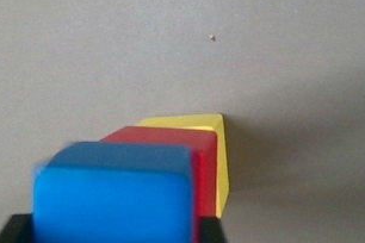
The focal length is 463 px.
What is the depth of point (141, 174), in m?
0.136
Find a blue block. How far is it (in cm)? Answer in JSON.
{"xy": [112, 233], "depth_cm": 13.5}
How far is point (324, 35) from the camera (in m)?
0.266
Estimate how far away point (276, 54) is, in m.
0.274
